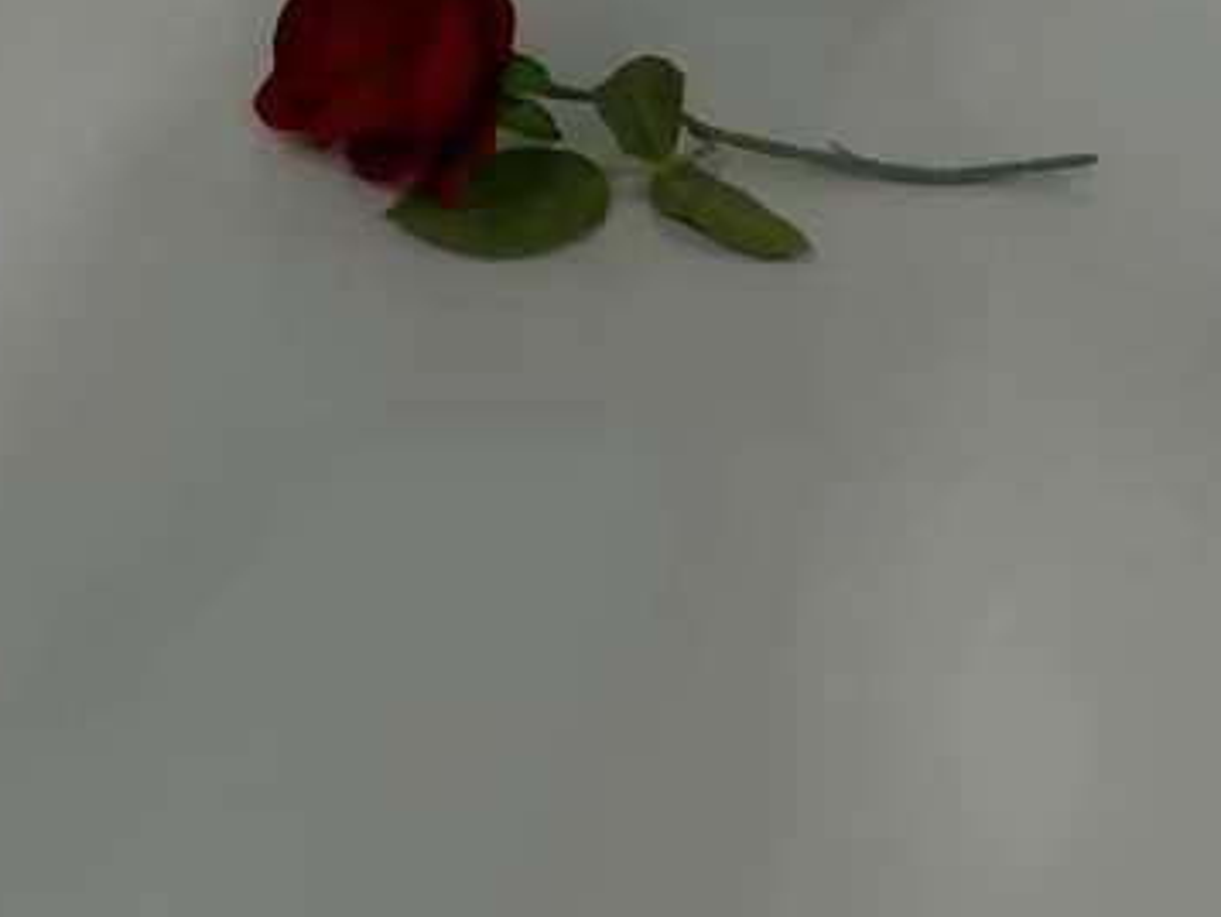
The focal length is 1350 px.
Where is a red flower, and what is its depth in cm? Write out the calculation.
Pixel: (374, 39)
Edges: (283, 18), (508, 62)
Apparent size = √((508 - 283)² + (62 - 18)²) = 229 px
True size ≈ 7.0 cm
Distance from the camera = focal length · true size / apparent size = 1350 · 7.0 / 229 = 41.3 cm
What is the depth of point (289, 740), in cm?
34.5
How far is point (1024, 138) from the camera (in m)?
0.545
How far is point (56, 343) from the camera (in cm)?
37.6
